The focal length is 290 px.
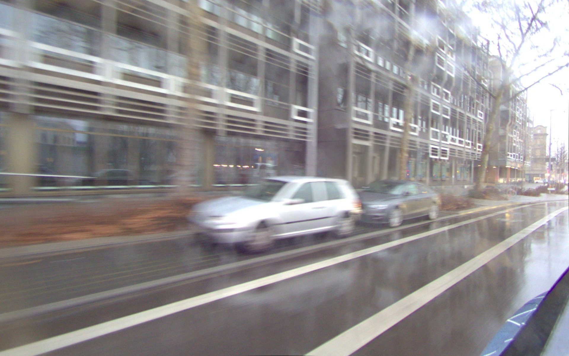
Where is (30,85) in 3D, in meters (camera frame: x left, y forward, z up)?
(8.37, 9.86, 2.87)

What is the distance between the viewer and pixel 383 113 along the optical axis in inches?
911

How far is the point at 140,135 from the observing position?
619 inches

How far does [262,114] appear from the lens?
17.1 metres

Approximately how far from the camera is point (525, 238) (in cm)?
751

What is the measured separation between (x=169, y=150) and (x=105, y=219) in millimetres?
21443

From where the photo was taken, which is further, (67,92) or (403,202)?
(67,92)

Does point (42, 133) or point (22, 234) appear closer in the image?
point (22, 234)

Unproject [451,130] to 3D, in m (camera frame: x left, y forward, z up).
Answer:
(-19.24, 33.16, 4.82)

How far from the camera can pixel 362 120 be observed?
61.9 feet

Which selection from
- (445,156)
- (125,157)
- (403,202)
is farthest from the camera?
(445,156)

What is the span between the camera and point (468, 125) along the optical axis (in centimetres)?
3308

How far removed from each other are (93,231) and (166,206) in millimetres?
1602

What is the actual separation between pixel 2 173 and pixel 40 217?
12.4 ft

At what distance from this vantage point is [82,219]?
263 inches

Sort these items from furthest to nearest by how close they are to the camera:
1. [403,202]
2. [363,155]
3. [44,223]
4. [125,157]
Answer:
[125,157] → [363,155] → [403,202] → [44,223]

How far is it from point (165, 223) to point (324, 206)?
3660 mm

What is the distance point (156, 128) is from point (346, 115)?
11.7 meters

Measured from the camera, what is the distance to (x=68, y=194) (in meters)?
11.3

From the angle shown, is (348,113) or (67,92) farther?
(348,113)

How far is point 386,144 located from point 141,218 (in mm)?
17900

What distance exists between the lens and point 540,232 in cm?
830

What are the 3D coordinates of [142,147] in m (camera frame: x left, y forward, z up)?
(12.03, 25.68, 2.25)
